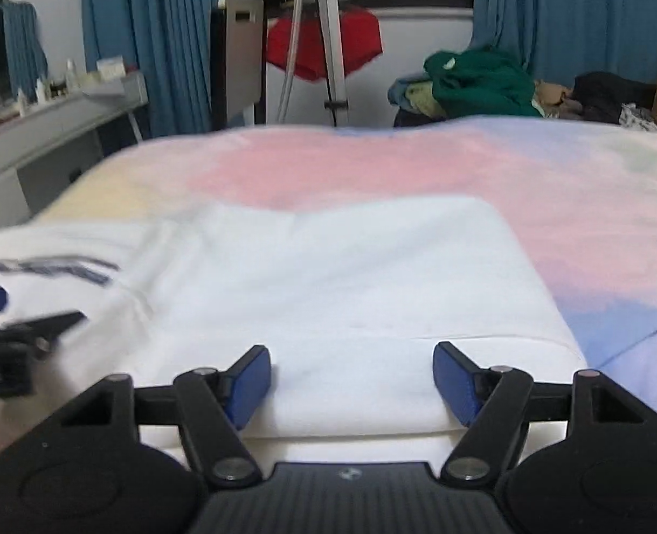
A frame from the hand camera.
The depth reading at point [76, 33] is 1.564 meters.
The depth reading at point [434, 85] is 1.195 meters.
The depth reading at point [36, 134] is 1.108 meters.
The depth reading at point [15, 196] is 1.053 meters.
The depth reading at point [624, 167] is 0.437 meters.
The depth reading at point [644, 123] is 1.128 meters.
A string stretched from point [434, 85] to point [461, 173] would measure 0.919 meters.
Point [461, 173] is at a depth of 0.439 meters.
